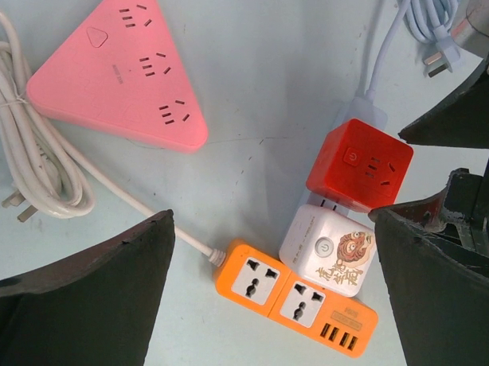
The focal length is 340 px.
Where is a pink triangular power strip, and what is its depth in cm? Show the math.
Pixel: (110, 85)
Edges: (42, 113), (179, 58)
Size in the image = sqrt((179 - 42)^2 + (113 - 58)^2) = 148 px
True size ≈ 11.2 cm
Distance = focal length * true size / size in the image = 340 * 11.2 / 148 = 25.7 cm
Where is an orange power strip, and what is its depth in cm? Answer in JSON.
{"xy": [257, 282], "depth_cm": 30.4}
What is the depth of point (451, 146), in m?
0.24
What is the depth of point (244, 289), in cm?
29.9
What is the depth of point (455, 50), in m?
0.35
